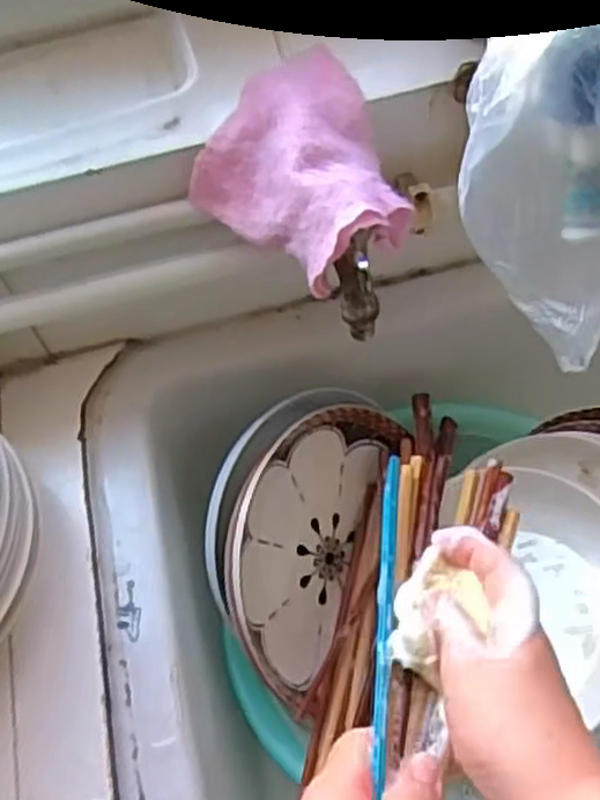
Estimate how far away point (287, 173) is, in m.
0.459
